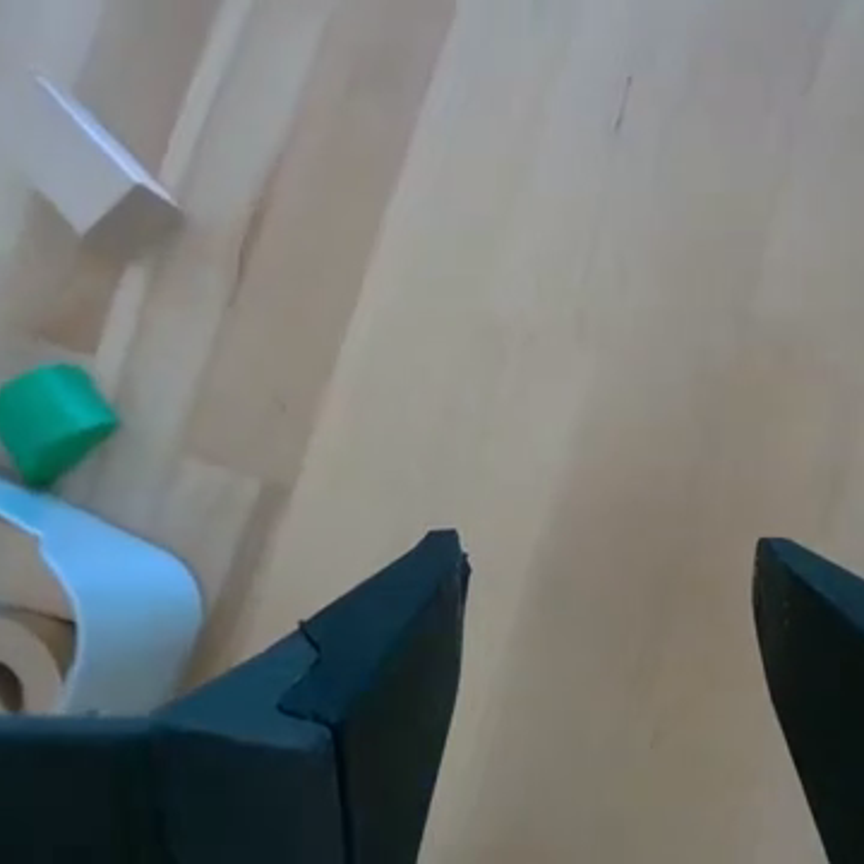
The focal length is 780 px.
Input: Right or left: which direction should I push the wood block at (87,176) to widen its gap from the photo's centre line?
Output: left
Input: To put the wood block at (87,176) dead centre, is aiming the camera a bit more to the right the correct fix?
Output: no
